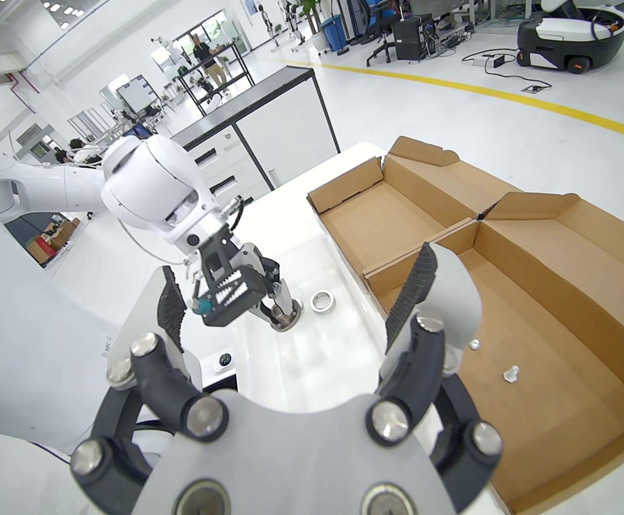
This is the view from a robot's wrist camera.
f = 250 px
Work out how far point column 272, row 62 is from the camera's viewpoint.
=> about 4.61 m
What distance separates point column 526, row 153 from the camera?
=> about 1.42 m
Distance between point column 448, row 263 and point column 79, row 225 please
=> about 5.55 m
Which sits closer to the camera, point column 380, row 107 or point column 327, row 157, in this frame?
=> point column 327, row 157
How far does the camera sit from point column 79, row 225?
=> about 3.89 m
